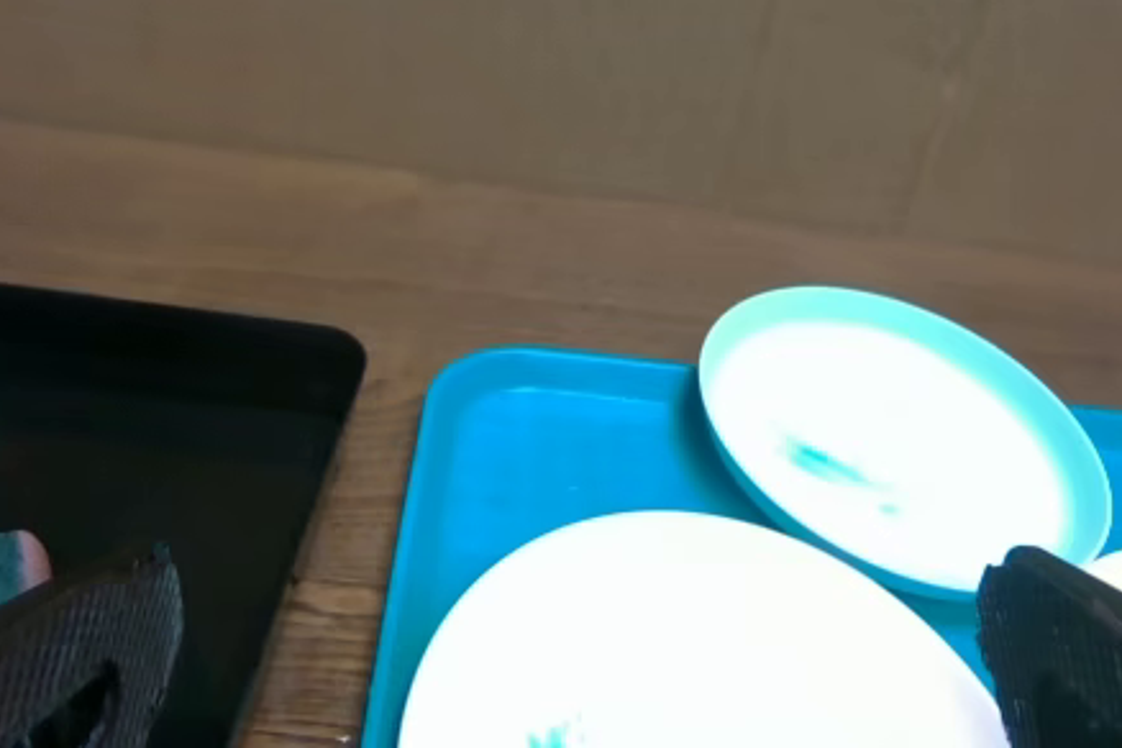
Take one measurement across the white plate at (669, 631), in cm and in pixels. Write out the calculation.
Physical size ≈ 16.6 cm
Opposite edges: (439, 630), (928, 630)
Apparent size = 928 − 439 = 489 px
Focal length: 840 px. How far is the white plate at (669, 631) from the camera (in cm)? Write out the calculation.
Depth = focal length × physical size / apparent size = 840 × 16.6 / 489 = 28.5 cm
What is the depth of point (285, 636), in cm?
27.0
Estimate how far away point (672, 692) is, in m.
0.27
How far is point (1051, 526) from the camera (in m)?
0.35
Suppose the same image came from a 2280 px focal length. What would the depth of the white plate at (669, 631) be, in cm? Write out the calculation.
Depth = focal length × physical size / apparent size = 2280 × 16.6 / 489 = 77.4 cm
